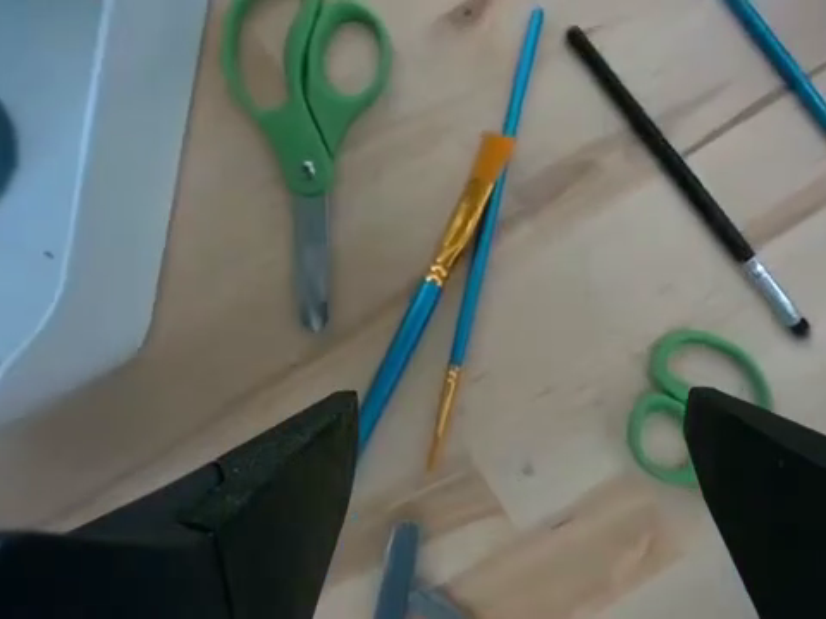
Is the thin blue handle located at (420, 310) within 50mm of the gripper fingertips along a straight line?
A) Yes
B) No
B
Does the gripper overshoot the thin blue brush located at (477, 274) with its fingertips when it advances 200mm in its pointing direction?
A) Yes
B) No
A
